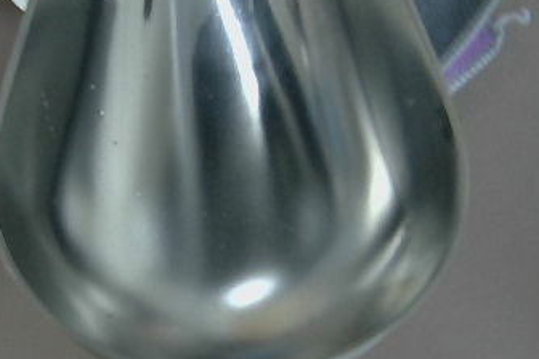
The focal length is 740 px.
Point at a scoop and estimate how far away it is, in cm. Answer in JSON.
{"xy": [223, 185], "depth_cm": 12.5}
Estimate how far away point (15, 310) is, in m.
0.36
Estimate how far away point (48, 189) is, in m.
0.13
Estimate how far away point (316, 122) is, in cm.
13.3
